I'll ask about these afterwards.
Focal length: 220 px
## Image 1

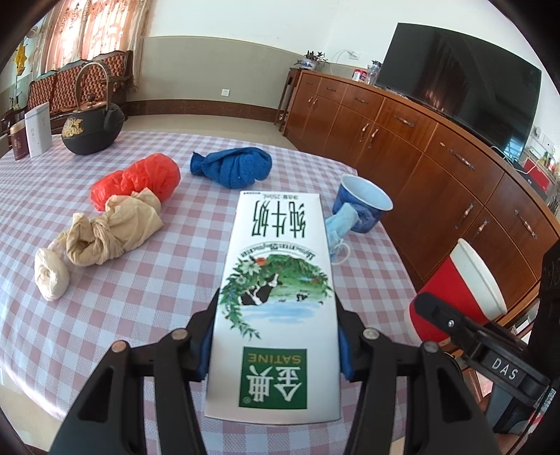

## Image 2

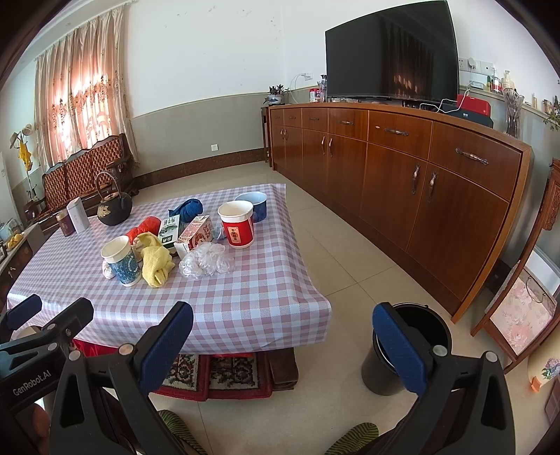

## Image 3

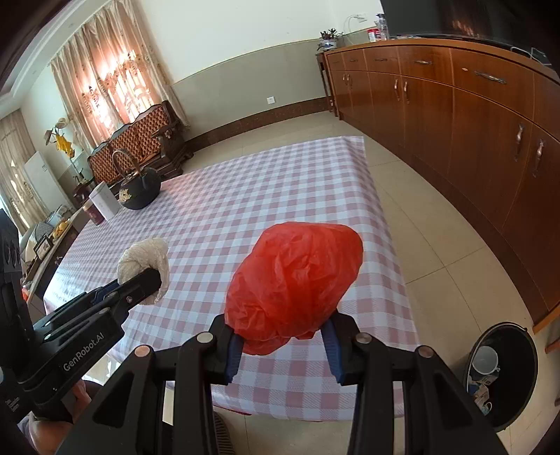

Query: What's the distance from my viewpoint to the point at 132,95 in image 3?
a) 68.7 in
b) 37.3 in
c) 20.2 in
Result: a
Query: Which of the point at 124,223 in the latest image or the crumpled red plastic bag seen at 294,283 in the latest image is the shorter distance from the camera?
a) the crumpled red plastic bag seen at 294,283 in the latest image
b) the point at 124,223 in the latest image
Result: a
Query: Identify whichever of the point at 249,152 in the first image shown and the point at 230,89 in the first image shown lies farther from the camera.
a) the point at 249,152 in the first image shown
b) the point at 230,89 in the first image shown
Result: b
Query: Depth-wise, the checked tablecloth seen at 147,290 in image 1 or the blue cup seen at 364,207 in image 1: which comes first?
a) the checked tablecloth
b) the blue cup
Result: a
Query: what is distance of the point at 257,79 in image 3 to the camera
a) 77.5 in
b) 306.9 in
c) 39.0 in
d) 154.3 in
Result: a
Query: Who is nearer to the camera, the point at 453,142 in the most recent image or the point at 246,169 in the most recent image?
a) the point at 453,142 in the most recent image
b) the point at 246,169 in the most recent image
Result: b
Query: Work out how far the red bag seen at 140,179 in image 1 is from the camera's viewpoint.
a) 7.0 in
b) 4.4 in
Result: a
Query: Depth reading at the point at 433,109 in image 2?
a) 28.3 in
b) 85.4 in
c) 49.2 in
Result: a
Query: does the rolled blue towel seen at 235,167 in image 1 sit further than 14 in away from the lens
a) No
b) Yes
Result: a
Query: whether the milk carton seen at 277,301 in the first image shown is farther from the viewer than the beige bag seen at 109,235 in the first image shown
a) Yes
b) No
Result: b
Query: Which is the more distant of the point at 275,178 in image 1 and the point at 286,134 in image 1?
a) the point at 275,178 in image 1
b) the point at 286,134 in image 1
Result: b
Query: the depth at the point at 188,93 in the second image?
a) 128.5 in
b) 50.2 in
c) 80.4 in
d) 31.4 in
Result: c
